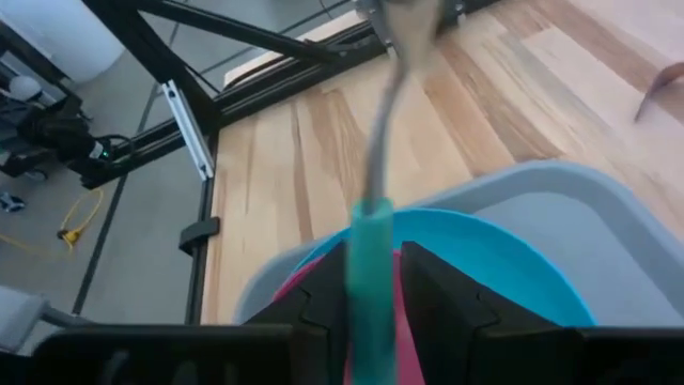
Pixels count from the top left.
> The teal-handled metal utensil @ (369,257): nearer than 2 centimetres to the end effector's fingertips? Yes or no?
No.
